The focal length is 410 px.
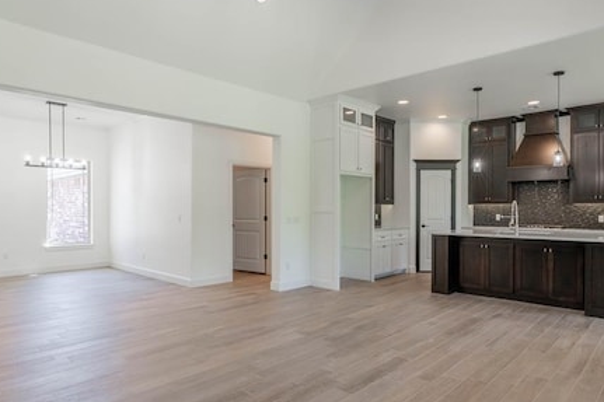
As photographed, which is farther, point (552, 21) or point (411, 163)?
point (411, 163)

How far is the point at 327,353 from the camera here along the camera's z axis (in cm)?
367

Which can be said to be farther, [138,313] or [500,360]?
[138,313]

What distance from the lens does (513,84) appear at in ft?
19.7

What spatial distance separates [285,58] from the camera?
565cm

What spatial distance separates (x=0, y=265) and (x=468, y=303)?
8234 millimetres

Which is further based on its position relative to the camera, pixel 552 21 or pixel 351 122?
pixel 351 122

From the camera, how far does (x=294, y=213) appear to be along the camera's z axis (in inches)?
259

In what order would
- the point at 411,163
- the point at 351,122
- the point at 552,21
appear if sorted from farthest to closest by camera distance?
the point at 411,163
the point at 351,122
the point at 552,21

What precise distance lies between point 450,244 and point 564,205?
117 inches

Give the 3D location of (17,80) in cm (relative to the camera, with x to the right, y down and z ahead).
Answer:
(-263, -111, 358)

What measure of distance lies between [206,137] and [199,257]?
2031 mm

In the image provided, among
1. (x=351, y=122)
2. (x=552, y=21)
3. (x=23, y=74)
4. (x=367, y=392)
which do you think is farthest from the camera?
(x=351, y=122)

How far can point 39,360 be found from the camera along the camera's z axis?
3.36 m

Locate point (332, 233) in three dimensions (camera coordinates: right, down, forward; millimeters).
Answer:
(465, 516, 6490)

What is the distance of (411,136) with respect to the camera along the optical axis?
332 inches

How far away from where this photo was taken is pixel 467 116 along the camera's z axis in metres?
8.13

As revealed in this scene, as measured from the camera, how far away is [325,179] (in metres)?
6.61

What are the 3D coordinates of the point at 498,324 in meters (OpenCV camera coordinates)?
(2.18, 1.39, 4.72)

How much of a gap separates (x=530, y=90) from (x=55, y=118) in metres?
8.26

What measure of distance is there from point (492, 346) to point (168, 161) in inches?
223

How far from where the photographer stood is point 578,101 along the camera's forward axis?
709 cm

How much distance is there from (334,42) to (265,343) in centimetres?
412
